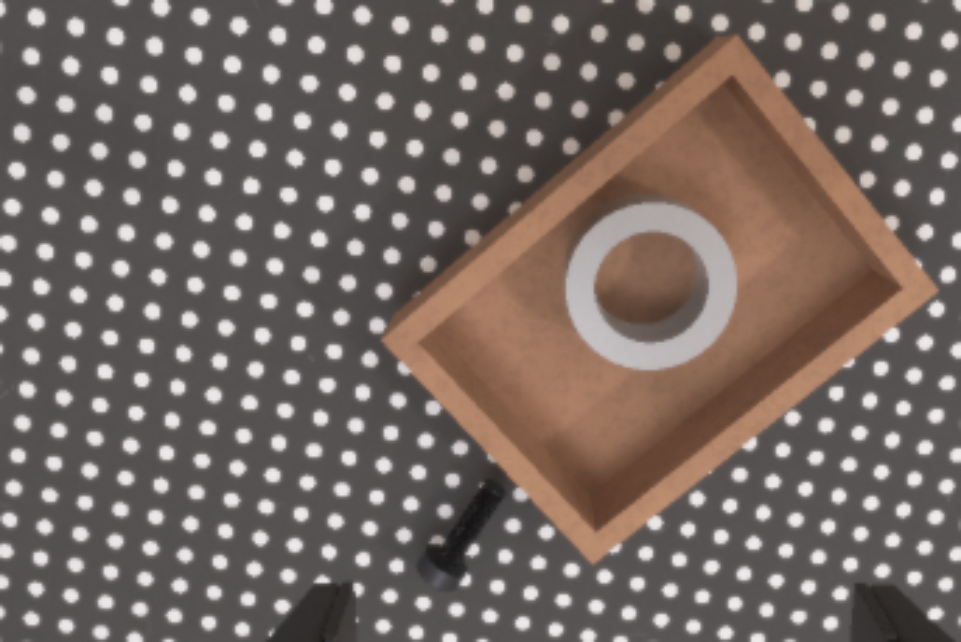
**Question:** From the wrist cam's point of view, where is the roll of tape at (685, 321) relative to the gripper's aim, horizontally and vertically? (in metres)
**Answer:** Right 0.031 metres, then up 0.017 metres

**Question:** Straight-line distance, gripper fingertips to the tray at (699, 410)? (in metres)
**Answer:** 0.139 metres

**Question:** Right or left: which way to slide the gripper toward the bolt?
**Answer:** Left

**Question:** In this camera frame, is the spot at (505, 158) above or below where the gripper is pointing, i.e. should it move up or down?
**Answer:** Up

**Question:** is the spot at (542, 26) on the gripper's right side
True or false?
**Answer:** False

